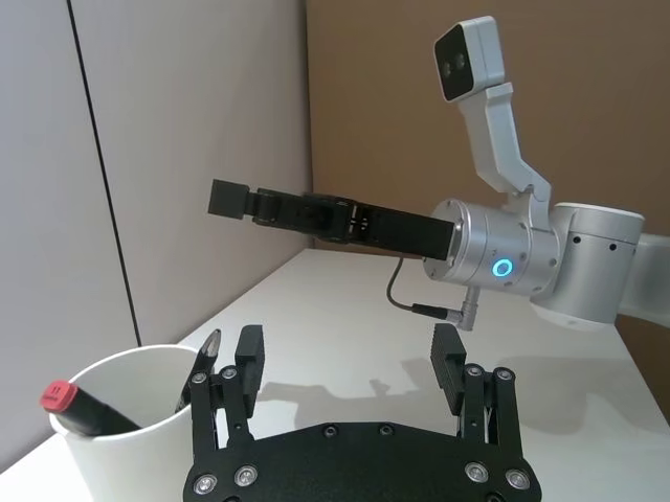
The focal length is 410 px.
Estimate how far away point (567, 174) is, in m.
0.657
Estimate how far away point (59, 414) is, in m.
0.185
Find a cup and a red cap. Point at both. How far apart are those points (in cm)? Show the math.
Cup: at (142, 464), depth: about 21.6 cm
Red cap: at (57, 397), depth: about 18.3 cm
Gap in the image plane: about 5.3 cm
Depth gap = 21.6 - 18.3 = 3.3 cm
Straight-line distance = sqrt(gap in the image plane^2 + depth gap^2) = sqrt(5.3^2 + 3.3^2) = 6.2 cm
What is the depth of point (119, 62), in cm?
39.4
